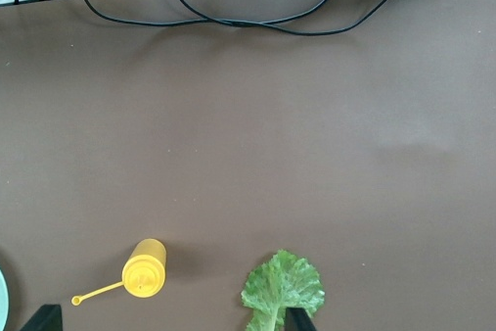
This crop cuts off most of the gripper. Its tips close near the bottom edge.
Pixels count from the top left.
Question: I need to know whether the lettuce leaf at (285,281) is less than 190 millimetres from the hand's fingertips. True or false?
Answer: False.

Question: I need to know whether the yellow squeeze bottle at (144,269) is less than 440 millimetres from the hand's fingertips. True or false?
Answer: True.

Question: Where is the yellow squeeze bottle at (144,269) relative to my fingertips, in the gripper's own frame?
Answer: Left 50 millimetres; down 69 millimetres; forward 243 millimetres.

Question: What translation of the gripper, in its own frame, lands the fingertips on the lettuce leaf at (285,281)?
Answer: Right 137 millimetres; down 138 millimetres; forward 380 millimetres.

